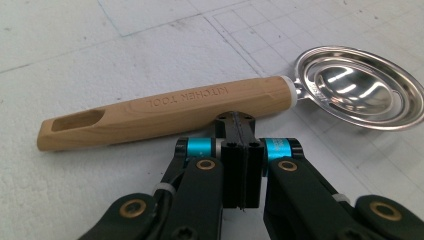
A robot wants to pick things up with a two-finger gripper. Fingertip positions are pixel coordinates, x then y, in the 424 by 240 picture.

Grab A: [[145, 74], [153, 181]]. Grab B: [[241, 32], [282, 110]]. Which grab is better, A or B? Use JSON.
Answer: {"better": "A", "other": "off_balance"}

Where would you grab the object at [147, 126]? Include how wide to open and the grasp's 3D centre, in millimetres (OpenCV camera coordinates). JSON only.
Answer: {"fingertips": [[177, 82], [201, 149]], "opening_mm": 45, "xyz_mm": [-13, -4, 117]}

